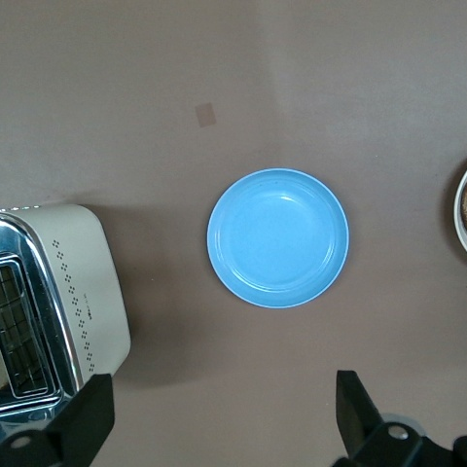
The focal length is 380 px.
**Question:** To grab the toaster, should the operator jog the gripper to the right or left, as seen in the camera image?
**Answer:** left

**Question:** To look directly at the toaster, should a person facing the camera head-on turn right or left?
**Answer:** right

